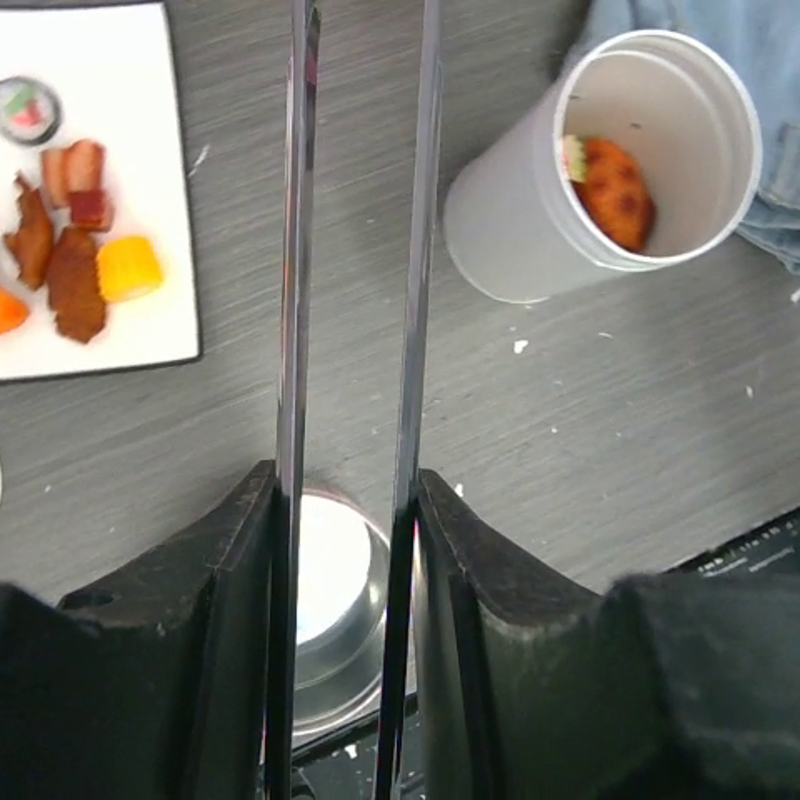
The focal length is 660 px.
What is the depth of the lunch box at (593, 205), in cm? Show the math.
True span ≈ 17.6 cm
Opposite edges: (499, 300), (731, 68)
Span in the image = √((731 - 499)² + (300 - 68)²) = 328 px
Depth = focal length × true span / span in the image = 660 × 17.6 / 328 = 35.4 cm
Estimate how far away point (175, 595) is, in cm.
7.5
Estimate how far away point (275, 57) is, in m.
0.414
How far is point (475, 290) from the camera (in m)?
0.440
